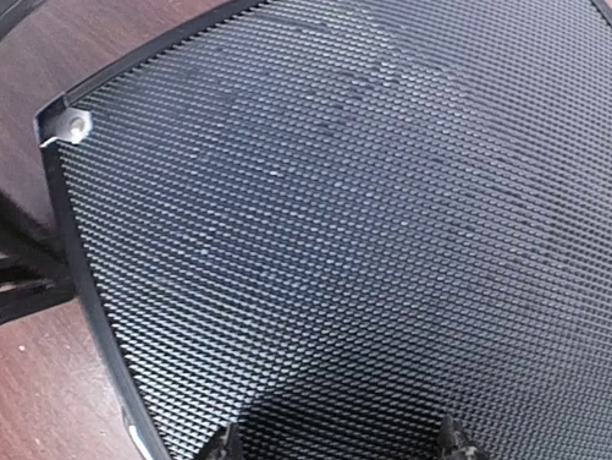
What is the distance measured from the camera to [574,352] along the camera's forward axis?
0.091m

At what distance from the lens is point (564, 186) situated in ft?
0.323

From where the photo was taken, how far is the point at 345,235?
0.337 feet

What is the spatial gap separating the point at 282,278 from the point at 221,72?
0.203ft

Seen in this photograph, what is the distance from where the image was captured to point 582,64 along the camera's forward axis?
103 mm

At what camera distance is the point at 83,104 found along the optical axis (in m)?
0.117

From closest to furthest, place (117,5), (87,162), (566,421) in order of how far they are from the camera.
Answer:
1. (566,421)
2. (87,162)
3. (117,5)

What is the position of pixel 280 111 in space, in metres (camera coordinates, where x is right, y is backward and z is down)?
(-0.007, -0.110, -0.032)

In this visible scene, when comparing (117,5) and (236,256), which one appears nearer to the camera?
(236,256)

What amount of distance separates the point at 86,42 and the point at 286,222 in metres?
0.185

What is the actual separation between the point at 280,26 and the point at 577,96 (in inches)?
3.67

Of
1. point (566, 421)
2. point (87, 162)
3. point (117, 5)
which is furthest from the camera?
point (117, 5)

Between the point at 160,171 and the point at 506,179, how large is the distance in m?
0.094

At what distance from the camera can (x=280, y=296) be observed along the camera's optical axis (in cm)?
10.2

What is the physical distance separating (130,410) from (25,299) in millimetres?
80

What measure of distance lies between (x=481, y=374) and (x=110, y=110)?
13.0cm

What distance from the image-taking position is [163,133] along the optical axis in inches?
4.42

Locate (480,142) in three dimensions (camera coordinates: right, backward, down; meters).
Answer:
(0.047, -0.103, -0.024)

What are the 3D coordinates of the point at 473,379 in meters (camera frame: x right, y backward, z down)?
(0.041, -0.093, 0.038)

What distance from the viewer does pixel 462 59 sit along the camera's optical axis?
0.352 ft

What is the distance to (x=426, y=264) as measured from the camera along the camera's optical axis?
0.099m

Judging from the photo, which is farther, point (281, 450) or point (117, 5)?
point (117, 5)
